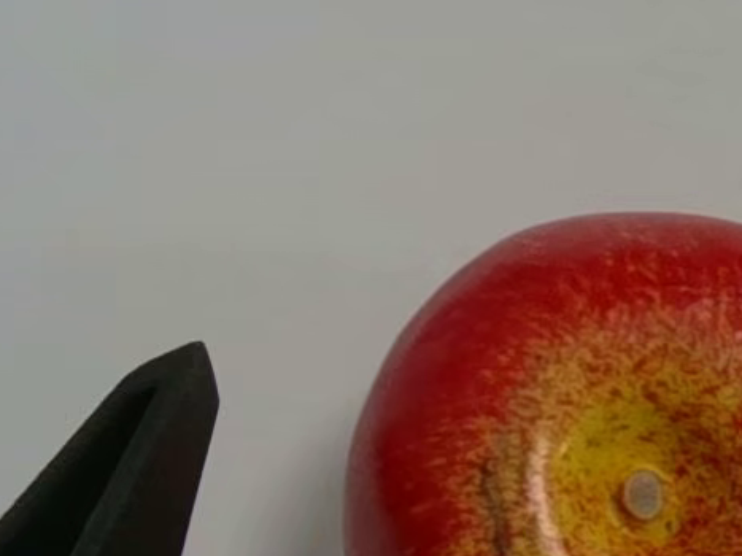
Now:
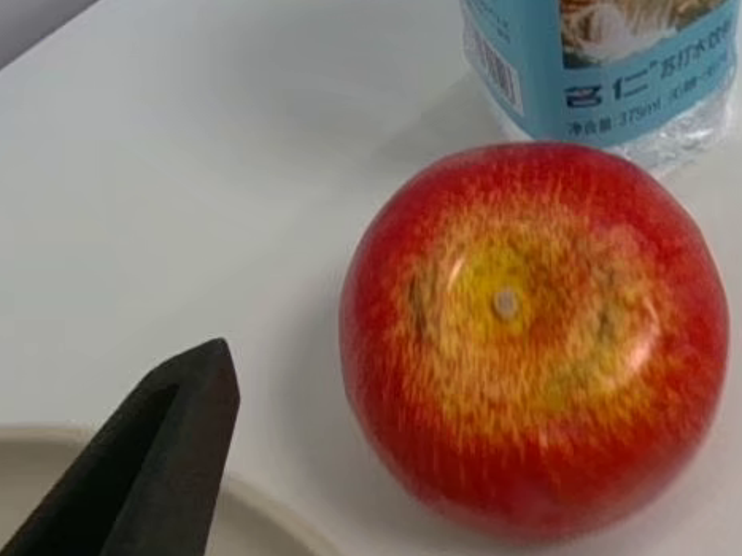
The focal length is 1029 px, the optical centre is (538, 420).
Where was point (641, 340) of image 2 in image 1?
moved
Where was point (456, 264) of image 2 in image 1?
moved
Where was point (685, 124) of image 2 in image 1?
out of view
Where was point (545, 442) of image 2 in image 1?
moved
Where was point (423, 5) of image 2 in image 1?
out of view
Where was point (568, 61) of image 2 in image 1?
out of view
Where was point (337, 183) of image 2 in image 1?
out of view
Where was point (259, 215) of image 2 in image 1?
out of view
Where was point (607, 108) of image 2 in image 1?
out of view
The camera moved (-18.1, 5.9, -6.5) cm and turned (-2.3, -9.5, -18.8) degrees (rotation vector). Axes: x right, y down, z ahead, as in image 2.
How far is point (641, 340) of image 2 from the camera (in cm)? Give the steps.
Same point in image 1: it moved, so can't triangulate
Depth by eye ≈ 17.6 cm
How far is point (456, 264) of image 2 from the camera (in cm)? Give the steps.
Same point in image 1: it moved, so can't triangulate
Depth by eye ≈ 17.9 cm
